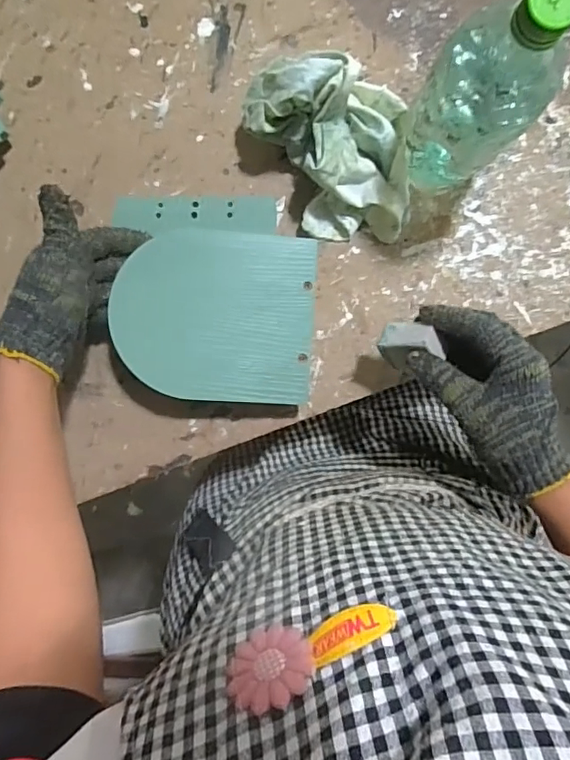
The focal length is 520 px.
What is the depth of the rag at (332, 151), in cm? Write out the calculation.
Edge pixels: (329, 50), (329, 240)
Real size ≈ 16.1 cm
Size in pixels = 240 − 50 = 190 px
Depth = focal length × real size ÷ size in pixels = 520 × 16.1 ÷ 190 = 44.1 cm
